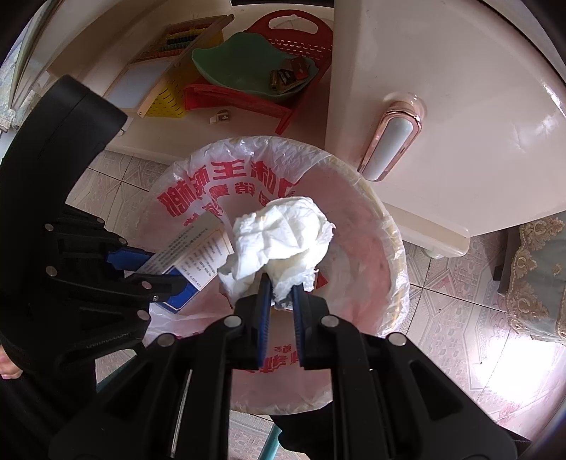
[request] Find the depth of the spot at pixel (250, 51).
1) 19 cm
2) 32 cm
[reply] 2
[request] ok so the spot at pixel (329, 328) and the spot at pixel (352, 58), which one is further away from the camera in this shot
1) the spot at pixel (352, 58)
2) the spot at pixel (329, 328)
[reply] 1
[request] distance from camera to the spot at pixel (186, 213)?
1) 68 cm
2) 12 cm
3) 21 cm
4) 38 cm
[reply] 3
